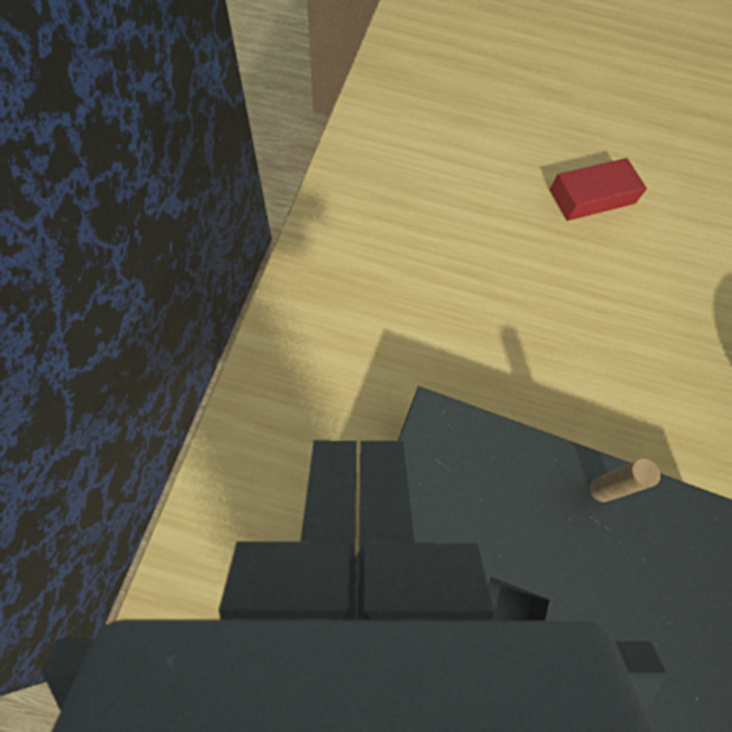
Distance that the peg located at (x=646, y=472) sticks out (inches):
1.6
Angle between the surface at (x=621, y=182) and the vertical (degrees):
90
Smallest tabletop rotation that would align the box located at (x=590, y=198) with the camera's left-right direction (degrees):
18
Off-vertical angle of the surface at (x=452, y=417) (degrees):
90
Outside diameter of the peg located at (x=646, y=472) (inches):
0.5
